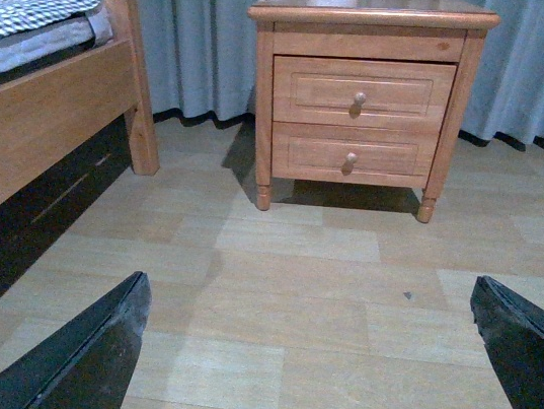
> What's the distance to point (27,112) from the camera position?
65.9cm
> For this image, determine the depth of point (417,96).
82.4cm
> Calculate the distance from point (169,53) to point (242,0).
29.3cm
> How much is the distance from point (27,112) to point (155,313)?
40.8cm
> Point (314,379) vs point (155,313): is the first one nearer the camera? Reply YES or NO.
YES
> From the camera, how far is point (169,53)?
129.1cm
